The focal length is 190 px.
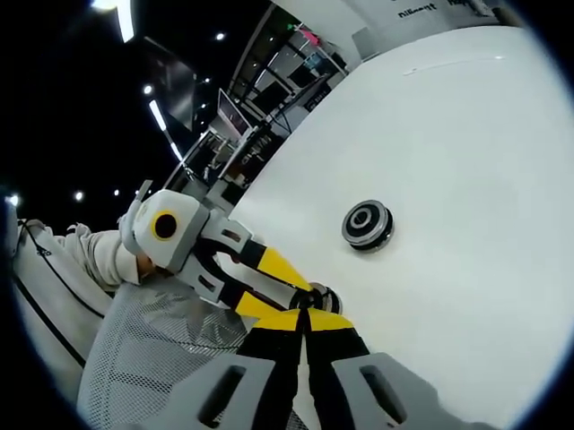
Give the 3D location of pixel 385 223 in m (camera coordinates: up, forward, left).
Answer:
(-0.003, 0.130, -0.067)

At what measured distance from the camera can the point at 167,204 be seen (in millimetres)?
143

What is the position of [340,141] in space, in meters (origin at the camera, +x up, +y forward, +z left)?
(0.143, 0.316, -0.082)

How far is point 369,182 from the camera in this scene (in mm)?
193

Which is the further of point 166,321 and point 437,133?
point 166,321

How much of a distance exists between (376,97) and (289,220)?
329 mm

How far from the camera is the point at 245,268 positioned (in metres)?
0.296

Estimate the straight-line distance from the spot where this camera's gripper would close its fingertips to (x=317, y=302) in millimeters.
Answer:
13

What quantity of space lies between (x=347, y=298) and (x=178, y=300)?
0.854 feet

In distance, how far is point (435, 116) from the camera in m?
0.161

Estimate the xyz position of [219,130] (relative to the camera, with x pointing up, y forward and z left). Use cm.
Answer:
(262.2, 480.4, 221.0)

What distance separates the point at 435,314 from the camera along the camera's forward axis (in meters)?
0.078

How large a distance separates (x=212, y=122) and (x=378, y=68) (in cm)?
565.0

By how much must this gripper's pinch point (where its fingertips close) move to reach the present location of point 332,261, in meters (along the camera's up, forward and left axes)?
(0.024, 0.044, -0.030)

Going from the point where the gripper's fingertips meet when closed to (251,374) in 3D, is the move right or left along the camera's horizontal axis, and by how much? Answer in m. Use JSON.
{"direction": "left", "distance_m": 0.018}

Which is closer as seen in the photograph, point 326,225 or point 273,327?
point 273,327

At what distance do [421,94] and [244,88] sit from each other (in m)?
5.305

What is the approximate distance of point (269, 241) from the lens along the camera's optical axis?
0.286m

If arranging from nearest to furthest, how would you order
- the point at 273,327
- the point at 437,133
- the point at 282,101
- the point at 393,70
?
the point at 273,327 → the point at 437,133 → the point at 393,70 → the point at 282,101

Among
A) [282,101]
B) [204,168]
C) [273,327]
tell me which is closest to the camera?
[273,327]

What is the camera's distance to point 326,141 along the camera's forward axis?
0.364 metres

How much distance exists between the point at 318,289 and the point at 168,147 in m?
5.490

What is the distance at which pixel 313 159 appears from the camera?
35.5 centimetres

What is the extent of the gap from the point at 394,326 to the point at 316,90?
2.381 m

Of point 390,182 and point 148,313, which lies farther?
point 148,313

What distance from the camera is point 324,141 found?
14.70 inches

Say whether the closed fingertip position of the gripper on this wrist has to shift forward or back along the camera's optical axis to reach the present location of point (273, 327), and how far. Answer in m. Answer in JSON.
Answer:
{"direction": "back", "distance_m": 0.048}
